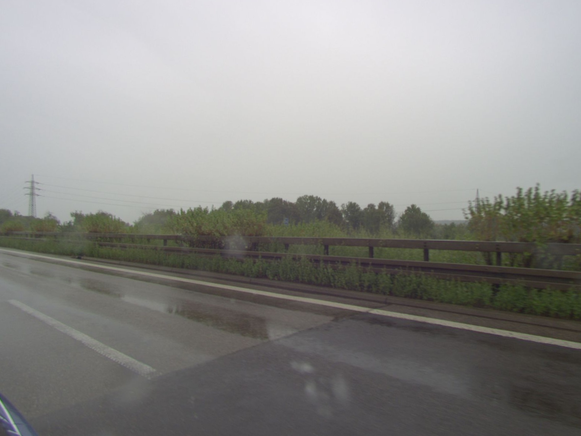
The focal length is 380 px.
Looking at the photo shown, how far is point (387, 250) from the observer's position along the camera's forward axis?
885 centimetres

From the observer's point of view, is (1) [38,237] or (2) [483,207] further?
(1) [38,237]

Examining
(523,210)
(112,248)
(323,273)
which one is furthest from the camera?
(112,248)

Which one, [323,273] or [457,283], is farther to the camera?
[323,273]

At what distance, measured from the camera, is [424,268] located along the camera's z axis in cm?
730

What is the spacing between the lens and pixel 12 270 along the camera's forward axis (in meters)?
13.5

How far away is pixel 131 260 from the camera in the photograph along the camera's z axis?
15.4m

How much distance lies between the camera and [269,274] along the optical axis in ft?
33.0

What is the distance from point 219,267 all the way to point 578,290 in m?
8.83

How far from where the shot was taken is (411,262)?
24.3ft

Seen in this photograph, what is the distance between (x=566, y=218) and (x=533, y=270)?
97 cm

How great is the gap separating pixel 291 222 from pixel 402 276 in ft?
15.9

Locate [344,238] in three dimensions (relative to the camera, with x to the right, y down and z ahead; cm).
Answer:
(126, 47, 880)

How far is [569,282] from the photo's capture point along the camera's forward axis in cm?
566

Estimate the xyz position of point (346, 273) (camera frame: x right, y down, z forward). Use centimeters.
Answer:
(134, 128, 896)

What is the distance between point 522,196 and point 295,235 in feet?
20.9

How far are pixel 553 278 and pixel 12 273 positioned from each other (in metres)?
15.0

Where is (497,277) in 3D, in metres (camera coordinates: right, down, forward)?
(3.54, 0.99, 6.35)

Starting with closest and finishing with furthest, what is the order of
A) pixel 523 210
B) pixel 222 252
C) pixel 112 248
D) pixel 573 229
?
pixel 573 229, pixel 523 210, pixel 222 252, pixel 112 248

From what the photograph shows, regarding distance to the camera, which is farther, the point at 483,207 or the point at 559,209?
the point at 483,207

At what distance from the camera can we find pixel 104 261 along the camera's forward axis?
16.5 m

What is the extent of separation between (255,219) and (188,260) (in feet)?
9.99

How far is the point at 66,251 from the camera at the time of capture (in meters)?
20.4
